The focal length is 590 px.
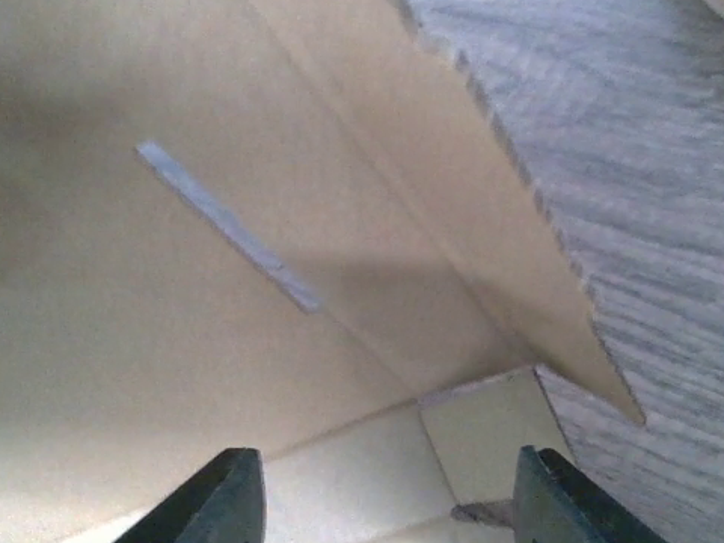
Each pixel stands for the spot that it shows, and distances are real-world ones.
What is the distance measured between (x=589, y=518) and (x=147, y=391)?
0.112 metres

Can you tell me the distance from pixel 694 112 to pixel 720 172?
0.023 metres

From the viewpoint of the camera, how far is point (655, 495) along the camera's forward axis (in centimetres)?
15.1

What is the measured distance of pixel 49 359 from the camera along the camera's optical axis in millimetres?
139

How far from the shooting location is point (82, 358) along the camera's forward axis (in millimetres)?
139

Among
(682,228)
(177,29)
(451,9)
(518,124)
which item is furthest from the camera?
(451,9)

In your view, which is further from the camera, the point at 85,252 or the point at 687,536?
the point at 687,536

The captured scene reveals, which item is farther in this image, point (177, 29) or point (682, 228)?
point (682, 228)

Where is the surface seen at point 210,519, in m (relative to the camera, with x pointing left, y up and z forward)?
(0.019, -0.031, 0.074)

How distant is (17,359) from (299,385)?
6.6 centimetres

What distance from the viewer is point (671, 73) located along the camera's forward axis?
0.616 feet

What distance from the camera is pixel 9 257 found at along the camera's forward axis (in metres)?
0.119

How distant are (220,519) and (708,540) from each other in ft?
0.422

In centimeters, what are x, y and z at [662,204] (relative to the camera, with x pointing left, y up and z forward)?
(-9.1, 2.0, 17.5)

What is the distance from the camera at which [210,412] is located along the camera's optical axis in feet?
0.502

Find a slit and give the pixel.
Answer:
(223,227)

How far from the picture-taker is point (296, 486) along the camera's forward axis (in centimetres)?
17.3

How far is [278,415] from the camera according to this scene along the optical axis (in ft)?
0.511
